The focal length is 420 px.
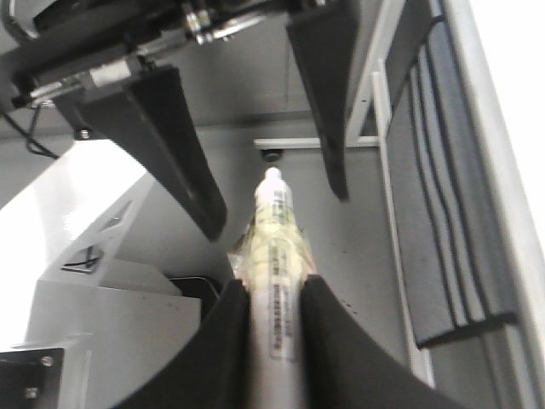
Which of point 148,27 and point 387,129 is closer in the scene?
point 148,27

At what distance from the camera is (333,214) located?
123.4 centimetres

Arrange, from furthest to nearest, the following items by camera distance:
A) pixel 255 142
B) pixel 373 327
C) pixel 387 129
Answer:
1. pixel 255 142
2. pixel 373 327
3. pixel 387 129

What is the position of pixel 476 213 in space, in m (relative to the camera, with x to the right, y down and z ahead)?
(0.214, 0.019, 0.448)

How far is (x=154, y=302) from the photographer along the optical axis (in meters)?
0.743

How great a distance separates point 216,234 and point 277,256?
5.3 centimetres

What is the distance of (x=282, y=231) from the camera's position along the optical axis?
12.8 cm

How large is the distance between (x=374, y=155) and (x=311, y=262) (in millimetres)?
1230

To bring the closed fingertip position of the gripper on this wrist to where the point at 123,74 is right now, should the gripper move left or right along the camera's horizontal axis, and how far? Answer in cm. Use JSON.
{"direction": "left", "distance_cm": 4.9}

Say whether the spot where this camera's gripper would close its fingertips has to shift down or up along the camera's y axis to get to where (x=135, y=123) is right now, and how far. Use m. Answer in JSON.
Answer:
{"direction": "up", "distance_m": 0.055}

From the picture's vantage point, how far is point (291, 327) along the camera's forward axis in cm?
9.6

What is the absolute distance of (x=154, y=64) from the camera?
0.505 ft

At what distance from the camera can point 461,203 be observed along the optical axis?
0.479 m

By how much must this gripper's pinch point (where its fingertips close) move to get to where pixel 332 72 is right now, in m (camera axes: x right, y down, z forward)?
(0.017, -0.070, 0.012)

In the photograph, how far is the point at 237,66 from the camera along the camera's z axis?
1097 millimetres

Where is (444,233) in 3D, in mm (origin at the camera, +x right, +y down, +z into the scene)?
(209, 46, 519)

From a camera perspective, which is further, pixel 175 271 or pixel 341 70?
pixel 175 271

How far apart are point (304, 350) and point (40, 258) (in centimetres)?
47.1

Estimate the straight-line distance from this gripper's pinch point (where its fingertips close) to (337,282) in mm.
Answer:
1061

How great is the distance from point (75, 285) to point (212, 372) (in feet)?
1.774

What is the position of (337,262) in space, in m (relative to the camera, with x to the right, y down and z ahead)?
(0.173, 0.189, 1.169)

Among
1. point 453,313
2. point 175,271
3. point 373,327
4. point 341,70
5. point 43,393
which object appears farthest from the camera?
point 175,271

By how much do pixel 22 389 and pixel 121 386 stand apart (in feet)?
0.913

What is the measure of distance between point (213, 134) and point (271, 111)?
217 millimetres

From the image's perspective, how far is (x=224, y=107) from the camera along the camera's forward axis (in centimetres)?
128.1

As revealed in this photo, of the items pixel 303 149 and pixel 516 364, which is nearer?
pixel 516 364

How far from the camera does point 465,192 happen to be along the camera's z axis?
0.471 metres
